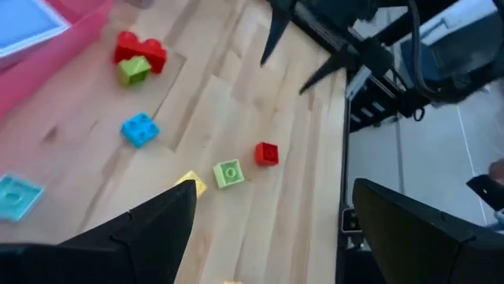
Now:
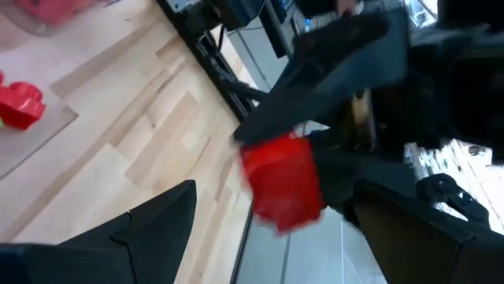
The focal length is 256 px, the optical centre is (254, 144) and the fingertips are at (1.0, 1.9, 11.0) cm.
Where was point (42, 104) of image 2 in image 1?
[164, 49]
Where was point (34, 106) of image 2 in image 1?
[161, 51]
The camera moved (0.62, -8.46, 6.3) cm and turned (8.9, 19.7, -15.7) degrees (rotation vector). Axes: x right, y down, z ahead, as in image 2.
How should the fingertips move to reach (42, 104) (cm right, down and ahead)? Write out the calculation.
Same point in image 1: (164, 49)
Lens distortion: small
With the camera's turn undone = (164, 49) rotated by (-8.9, -19.7, 15.7) degrees = (87, 43)
Parallax in y = 43 - 104 = -61 px
Pixels from centre = 43 - 144 = -101 px
Depth = (focal length * move down - pixels from centre * move ahead) / parallax = (256 * (-8.46) - (-101) * 6.3) / (-61) = (-2165.76 - (-636.3)) / (-61) = -1529.46 / (-61) = 25.1 cm
Right of the camera ~ -21.1 cm
Down from the camera ~ -4.0 cm
From the fingertips = (right, down, depth) - fingertips = (-21.1, -4.0, 25.1) - (1.0, 1.9, 11.0) = (-22.1, -5.9, 14.1) cm
If I closed now, would that point be between the fingertips? no
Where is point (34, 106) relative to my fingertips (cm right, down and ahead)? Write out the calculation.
Same point in image 1: (161, 51)
Lens distortion: small
With the camera's turn undone = (161, 51) rotated by (-8.9, -19.7, 15.7) degrees = (83, 44)
Parallax in y = 44 - 106 = -62 px
Pixels from centre = 44 - 144 = -100 px
Depth = (focal length * move down - pixels from centre * move ahead) / parallax = (256 * (-8.46) - (-100) * 6.3) / (-62) = (-2165.76 - (-630)) / (-62) = -1535.76 / (-62) = 24.8 cm
Right of the camera ~ -21.6 cm
Down from the camera ~ -3.7 cm
From the fingertips = (right, down, depth) - fingertips = (-21.6, -3.7, 24.8) - (1.0, 1.9, 11.0) = (-22.6, -5.6, 13.8) cm
If I closed now, would that point be between the fingertips? no
